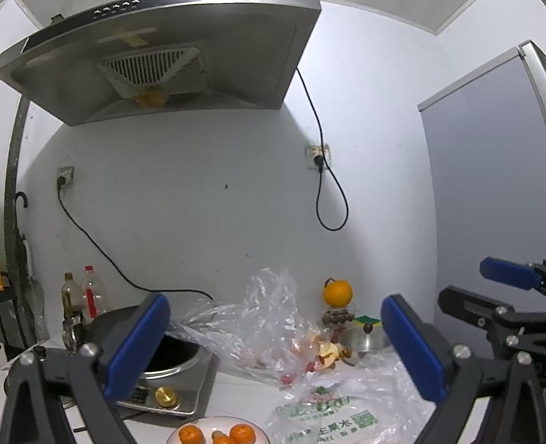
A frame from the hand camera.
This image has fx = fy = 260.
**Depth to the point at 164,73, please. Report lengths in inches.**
24.4

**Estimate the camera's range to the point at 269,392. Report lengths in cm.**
51.5

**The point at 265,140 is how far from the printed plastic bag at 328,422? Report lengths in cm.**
87.1

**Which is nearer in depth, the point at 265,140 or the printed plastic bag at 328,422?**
printed plastic bag at 328,422

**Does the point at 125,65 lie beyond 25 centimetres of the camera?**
yes

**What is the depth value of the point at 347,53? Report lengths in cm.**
97.2

